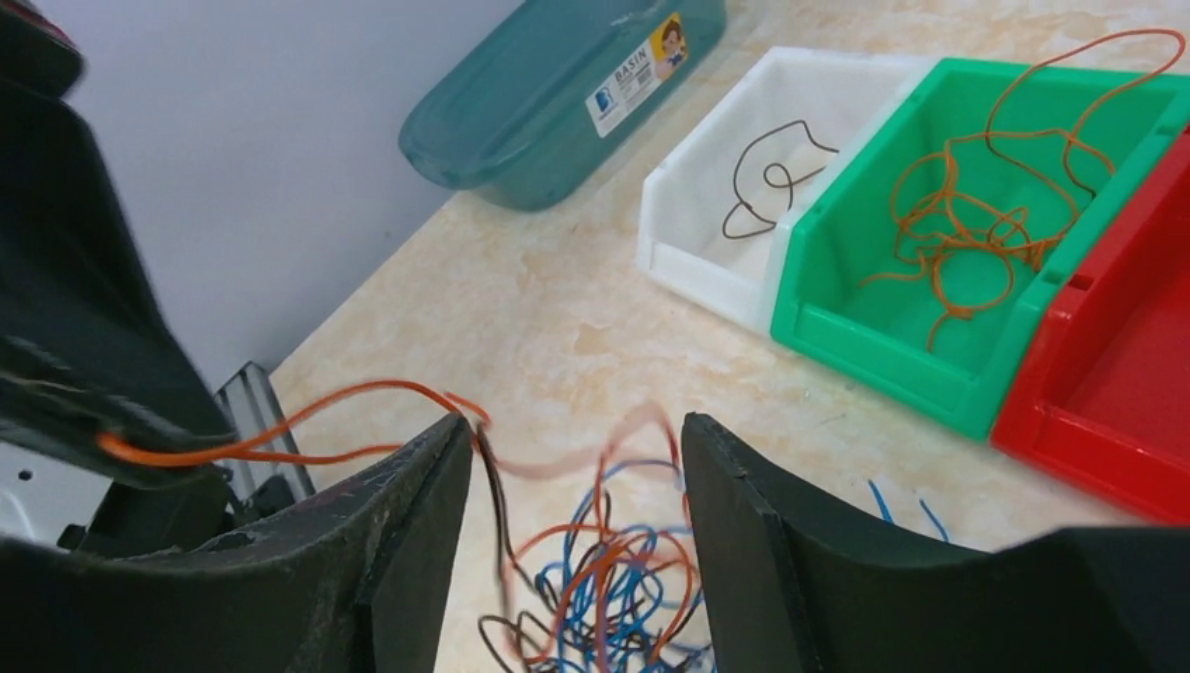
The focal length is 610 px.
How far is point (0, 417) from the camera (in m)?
0.089
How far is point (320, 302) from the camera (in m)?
0.703
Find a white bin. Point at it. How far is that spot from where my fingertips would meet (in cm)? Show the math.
Where the fingertips would meet: pixel (579, 424), depth: about 14.9 cm
White bin: pixel (837, 90), depth: about 39.8 cm
Forward = object depth - fingertip depth = 39.8 - 14.9 = 24.9 cm
Right of the fingertips: about 16.4 cm
Down from the fingertips: about -18.6 cm
Total distance = sqrt(forward^2 + right^2 + down^2) = sqrt(24.9^2 + 16.4^2 + (-18.6)^2) = 35.1 cm
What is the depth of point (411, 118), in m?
0.655
